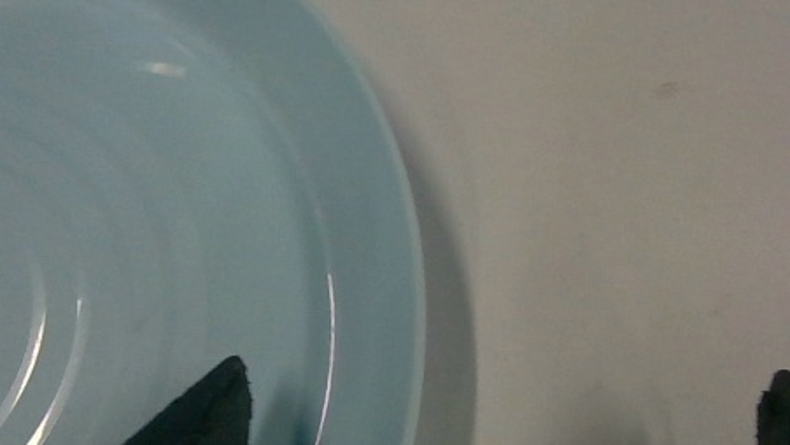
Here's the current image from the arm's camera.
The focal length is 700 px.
Question: Relative to my gripper, is the tray at (97, 193) on the left or the right?
Answer: left

Question: For the hand to aim right at the tray at (97, 193), up or down according to its camera?
Answer: up

